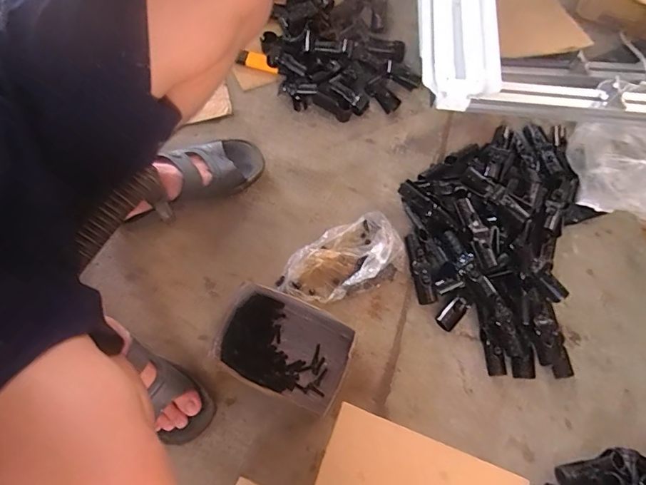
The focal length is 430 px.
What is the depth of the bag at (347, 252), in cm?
74.7
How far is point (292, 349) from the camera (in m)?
0.65
